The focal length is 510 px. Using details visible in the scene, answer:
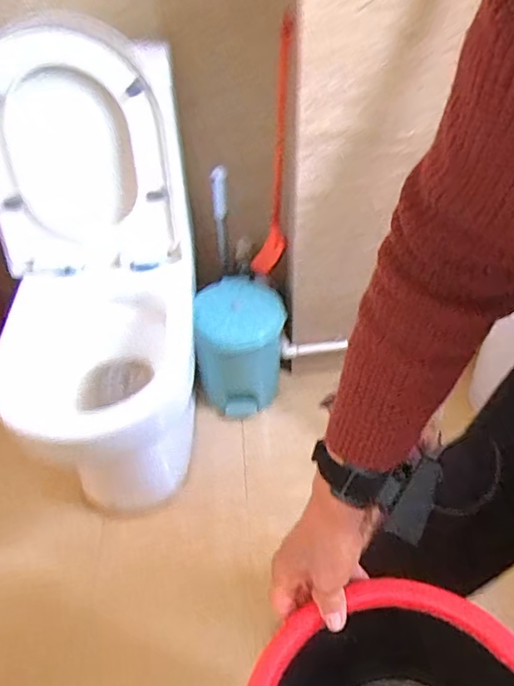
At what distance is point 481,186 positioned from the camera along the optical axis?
0.251 metres

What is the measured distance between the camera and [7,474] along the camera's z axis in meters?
1.009

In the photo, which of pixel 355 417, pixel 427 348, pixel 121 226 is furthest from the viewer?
pixel 121 226

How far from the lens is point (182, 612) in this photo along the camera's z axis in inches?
35.58

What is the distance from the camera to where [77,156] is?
85.0 centimetres

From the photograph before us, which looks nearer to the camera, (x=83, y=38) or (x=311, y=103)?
(x=83, y=38)

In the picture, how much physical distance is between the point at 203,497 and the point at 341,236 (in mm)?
599

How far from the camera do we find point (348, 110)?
851 millimetres

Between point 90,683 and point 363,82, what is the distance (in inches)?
42.01

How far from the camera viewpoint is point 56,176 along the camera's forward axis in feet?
2.799

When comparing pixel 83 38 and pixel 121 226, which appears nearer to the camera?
pixel 83 38

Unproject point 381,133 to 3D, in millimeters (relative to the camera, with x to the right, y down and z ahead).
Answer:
(216, -364, 884)

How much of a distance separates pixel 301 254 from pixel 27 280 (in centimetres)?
52.0

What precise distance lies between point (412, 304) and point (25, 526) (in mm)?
912

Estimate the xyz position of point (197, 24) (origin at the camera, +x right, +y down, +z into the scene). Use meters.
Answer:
(-0.128, -0.687, 1.098)

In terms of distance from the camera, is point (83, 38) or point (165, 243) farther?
point (165, 243)

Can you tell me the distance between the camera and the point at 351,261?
1.086 meters

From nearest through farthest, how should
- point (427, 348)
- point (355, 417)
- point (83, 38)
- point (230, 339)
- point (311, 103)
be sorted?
point (427, 348)
point (355, 417)
point (83, 38)
point (311, 103)
point (230, 339)

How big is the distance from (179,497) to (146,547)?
0.113 m

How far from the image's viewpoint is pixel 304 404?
1.219 metres

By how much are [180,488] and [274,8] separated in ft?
3.689

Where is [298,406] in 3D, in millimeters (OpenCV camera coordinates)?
(99, 152, 1217)

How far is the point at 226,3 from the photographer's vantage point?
1.098 metres
